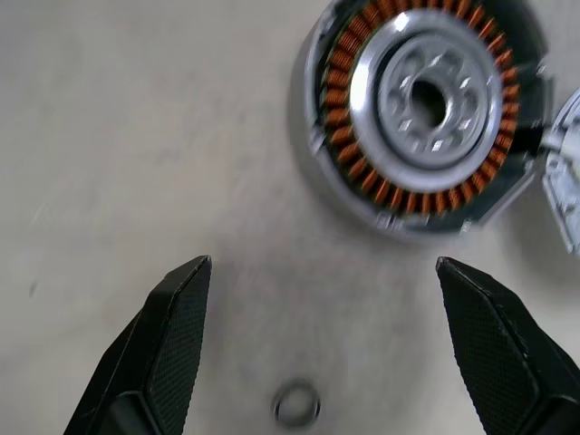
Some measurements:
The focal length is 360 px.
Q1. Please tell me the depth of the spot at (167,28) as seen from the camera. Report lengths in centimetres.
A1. 10.6 centimetres

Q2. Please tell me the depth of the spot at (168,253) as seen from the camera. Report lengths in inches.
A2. 4.2 inches

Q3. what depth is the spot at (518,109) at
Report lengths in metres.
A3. 0.125 metres

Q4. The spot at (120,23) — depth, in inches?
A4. 4.0 inches

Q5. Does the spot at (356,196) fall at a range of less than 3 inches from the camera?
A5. No

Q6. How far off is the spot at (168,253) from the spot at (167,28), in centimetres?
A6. 6.8 centimetres

